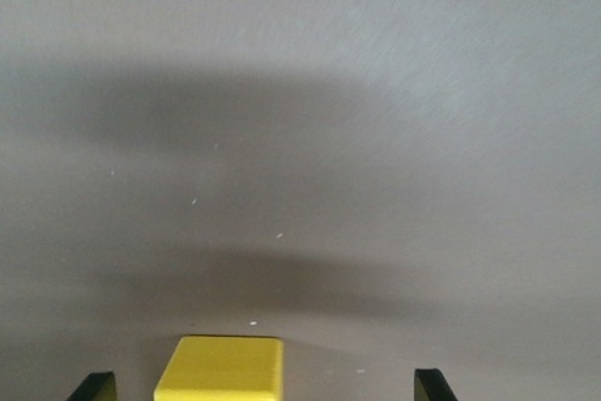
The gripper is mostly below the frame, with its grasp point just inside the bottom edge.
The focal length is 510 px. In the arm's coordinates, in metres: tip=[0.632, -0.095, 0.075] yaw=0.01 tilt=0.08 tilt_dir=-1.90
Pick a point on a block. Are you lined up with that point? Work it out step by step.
Block: pixel (220, 388)
Spot straight below the gripper: (280, 286)
Error right in the image ≈ -0.023 m
Error up in the image ≈ -0.028 m
Image right, in the arm's axes = (cos(yaw), sin(yaw)) = (cos(0.01), sin(0.01)) = (1.000, 0.010)
Image up, in the arm's axes = (-sin(yaw), cos(yaw)) = (-0.010, 1.000)
Move = error right × image right + error up × image up = -0.023 × (1.000, 0.010) + (-0.028) × (-0.010, 1.000) = (-0.023, -0.028) m
New position = tip + move = (0.632, -0.095) + (-0.023, -0.028) = (0.609, -0.123) m
Length of the move = √((-0.023)² + (-0.028)²) = 0.036 m
Lined up (within 0.02 m)? 0.036 ≥ 0.02, so no
